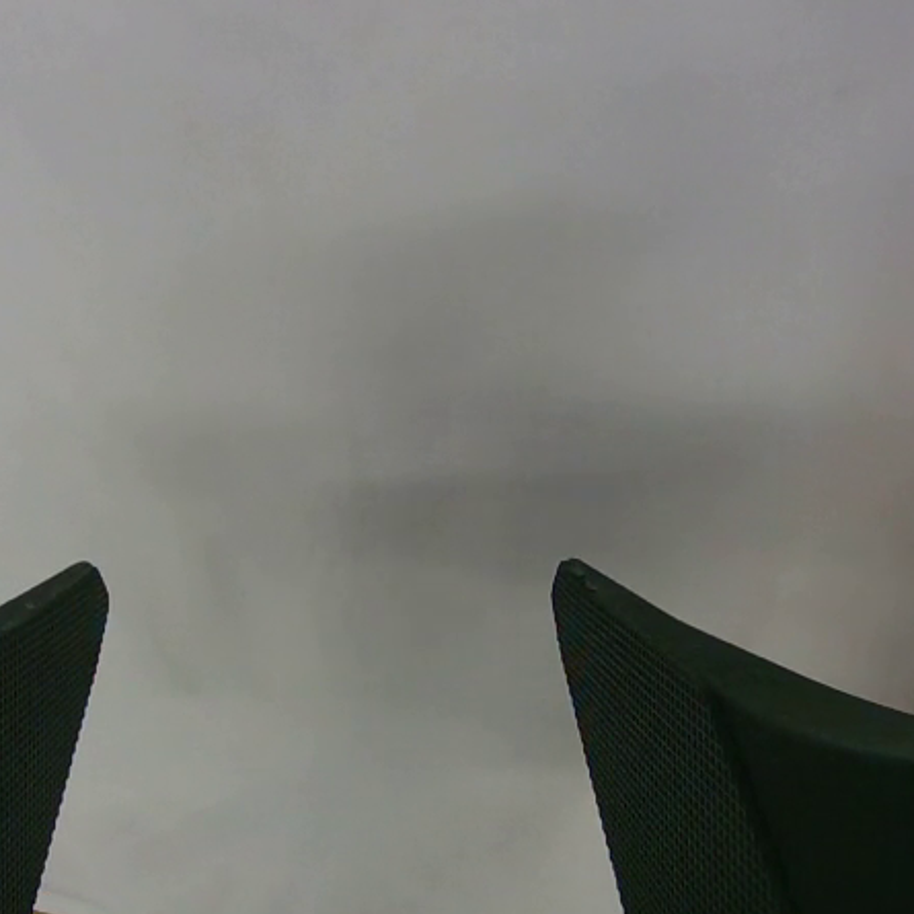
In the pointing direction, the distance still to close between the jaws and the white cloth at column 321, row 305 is 7.9 cm.
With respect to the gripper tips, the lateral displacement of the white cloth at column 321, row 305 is 0.2 cm left.
